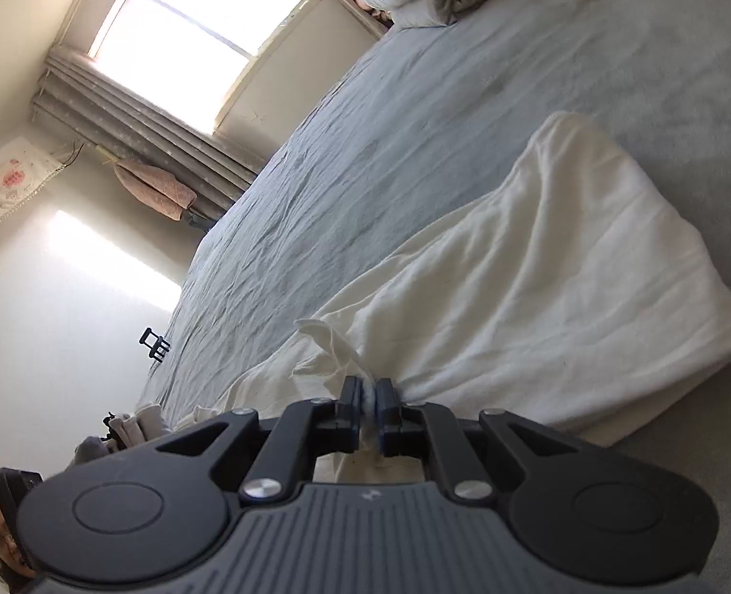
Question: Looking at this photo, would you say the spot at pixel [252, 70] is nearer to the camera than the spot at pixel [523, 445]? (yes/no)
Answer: No

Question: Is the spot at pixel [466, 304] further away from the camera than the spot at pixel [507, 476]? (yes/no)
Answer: Yes

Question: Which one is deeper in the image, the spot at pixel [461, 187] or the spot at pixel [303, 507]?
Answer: spot at pixel [461, 187]

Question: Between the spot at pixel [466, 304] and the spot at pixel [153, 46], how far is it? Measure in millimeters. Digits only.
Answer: 2970

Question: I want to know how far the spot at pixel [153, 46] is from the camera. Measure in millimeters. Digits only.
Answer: 1810

